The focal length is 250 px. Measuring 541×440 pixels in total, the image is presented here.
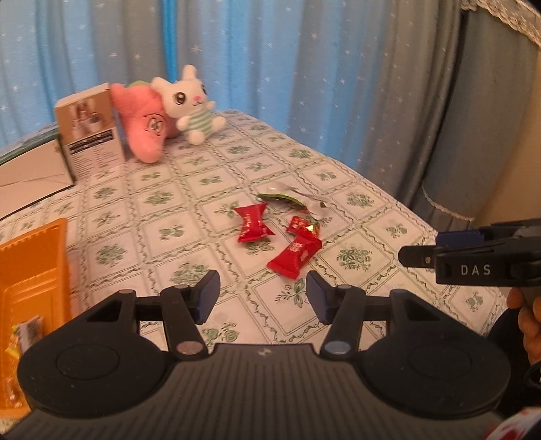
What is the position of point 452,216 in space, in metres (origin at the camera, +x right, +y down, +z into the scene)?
(0.969, 0.014, 1.029)

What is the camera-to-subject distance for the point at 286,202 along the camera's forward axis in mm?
414

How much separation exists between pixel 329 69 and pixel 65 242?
36.52 inches

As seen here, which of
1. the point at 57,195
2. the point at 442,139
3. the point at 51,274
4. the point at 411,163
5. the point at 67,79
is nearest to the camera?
the point at 51,274

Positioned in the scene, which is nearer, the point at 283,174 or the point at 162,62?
the point at 283,174

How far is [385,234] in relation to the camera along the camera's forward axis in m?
0.36

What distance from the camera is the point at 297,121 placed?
3.085 ft

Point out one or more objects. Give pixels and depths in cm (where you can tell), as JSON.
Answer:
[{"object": "brown box", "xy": [90, 130], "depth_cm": 43.3}, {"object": "torn green-and-silver wrapper", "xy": [293, 199], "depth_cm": 38.9}, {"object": "pink plush", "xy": [145, 125], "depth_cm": 50.6}, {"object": "orange bin", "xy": [34, 271]}, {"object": "white bunny plush", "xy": [189, 102], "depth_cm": 51.2}]

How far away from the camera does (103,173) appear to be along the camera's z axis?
489 mm

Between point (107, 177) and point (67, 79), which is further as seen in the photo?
point (67, 79)

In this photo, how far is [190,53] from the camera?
613 millimetres

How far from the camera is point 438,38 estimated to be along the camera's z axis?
28.11 inches

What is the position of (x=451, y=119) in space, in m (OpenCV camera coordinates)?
(0.889, -0.443, 0.884)

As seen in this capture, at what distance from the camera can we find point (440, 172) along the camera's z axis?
3.365ft

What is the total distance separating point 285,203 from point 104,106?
0.43 meters

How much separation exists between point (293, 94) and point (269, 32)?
0.26 m

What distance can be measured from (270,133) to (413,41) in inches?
32.81

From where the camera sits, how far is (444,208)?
1046 millimetres
